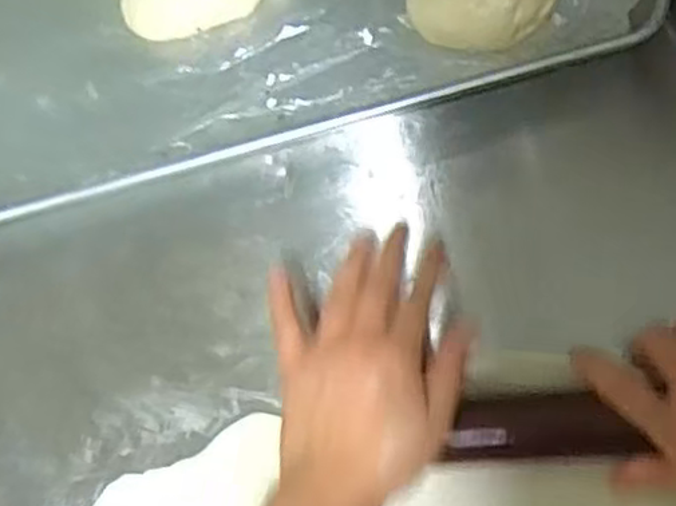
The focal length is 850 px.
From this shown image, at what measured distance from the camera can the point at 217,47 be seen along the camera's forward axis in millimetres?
584

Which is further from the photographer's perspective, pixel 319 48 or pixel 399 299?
pixel 319 48

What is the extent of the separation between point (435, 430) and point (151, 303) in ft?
0.690

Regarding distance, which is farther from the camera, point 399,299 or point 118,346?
point 118,346

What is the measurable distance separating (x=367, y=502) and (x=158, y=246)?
0.228 metres

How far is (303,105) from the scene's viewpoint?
0.549 m

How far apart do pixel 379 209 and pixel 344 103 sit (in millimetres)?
70

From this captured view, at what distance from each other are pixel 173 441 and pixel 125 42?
262 millimetres

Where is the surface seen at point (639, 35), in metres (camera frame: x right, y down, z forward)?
(0.177, -0.129, 0.482)

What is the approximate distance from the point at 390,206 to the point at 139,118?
171 millimetres

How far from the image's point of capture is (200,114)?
0.562 m

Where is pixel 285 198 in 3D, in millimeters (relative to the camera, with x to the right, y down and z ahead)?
(-29, -33, 547)

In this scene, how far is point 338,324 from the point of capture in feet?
1.521

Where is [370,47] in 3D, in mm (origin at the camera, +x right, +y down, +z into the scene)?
(23, -130, 552)

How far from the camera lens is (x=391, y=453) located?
0.424 metres

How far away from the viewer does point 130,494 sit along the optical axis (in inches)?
20.82

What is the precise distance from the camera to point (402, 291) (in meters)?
0.477

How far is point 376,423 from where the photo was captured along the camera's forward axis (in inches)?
16.90

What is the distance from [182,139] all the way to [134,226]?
0.210 feet

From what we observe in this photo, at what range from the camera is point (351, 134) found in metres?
0.543
